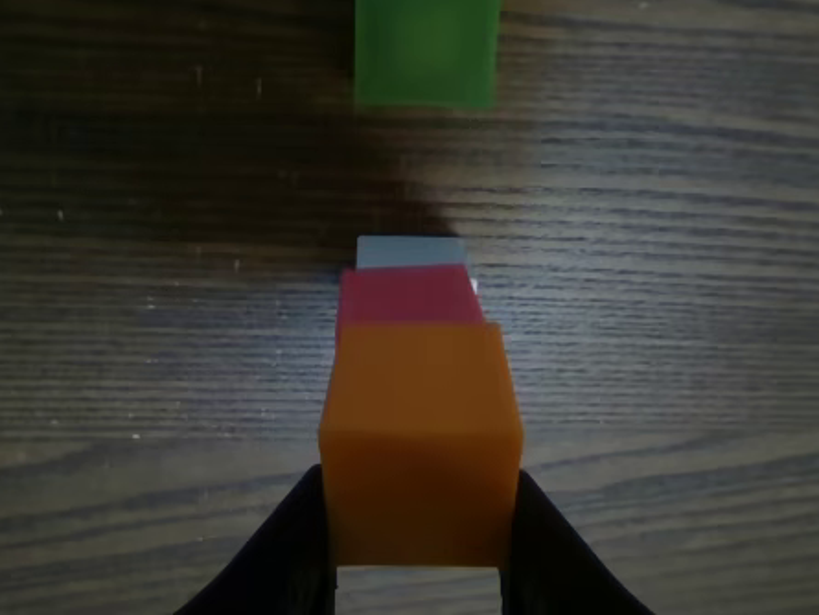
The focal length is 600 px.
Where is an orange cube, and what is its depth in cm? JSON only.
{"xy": [420, 440], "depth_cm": 7.6}
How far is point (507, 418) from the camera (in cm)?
7.8
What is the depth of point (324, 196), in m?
0.142
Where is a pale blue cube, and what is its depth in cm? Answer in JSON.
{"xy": [409, 251], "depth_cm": 14.4}
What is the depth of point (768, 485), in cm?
18.9
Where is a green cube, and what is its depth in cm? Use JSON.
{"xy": [426, 26], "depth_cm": 10.4}
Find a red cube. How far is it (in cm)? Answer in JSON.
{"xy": [411, 295], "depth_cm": 11.4}
